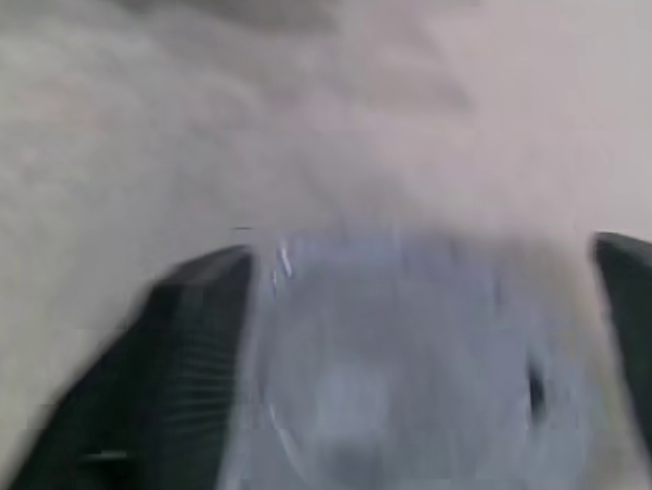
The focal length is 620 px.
Looking through the camera, the surface at x=425, y=41 is about 24.4 cm away.
Of the two, the surface at x=83, y=22 and the surface at x=103, y=208, the one nearest the camera is the surface at x=103, y=208.
The distance between the lens and the surface at x=11, y=255 is 18.4 cm.
